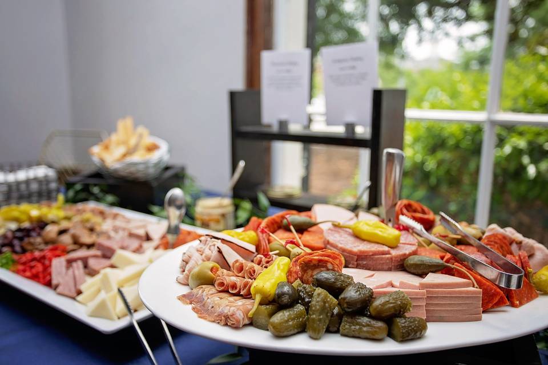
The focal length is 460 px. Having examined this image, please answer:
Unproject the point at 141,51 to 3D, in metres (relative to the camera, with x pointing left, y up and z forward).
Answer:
(1.05, 1.04, 3.66)

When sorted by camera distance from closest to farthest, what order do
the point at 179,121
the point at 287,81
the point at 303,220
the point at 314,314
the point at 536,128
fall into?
the point at 314,314, the point at 303,220, the point at 287,81, the point at 536,128, the point at 179,121

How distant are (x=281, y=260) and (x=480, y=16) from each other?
2.04m

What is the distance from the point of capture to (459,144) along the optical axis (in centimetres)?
241

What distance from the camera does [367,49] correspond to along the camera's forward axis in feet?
4.96

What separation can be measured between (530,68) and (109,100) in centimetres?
328

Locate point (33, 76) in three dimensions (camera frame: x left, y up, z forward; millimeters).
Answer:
(2108, 933, 4070)

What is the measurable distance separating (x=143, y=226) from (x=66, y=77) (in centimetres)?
340

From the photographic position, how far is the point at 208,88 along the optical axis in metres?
3.21

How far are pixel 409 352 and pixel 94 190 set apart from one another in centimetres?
175

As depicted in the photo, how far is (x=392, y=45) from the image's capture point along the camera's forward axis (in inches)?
101

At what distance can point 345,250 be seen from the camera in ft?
2.54

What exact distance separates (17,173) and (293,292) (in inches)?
69.5

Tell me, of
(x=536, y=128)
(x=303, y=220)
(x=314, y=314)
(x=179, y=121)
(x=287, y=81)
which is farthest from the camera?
(x=179, y=121)

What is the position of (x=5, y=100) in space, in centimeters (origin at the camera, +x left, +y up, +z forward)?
(225, 69, 389)

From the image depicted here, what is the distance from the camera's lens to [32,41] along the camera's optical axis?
404cm

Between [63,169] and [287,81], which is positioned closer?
[287,81]

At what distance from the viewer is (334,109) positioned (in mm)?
1641

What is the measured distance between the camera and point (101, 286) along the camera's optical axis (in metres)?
1.08

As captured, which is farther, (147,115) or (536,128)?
(147,115)

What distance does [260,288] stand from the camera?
2.19 feet

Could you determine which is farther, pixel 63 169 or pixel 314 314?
pixel 63 169

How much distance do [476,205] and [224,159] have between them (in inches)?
65.0
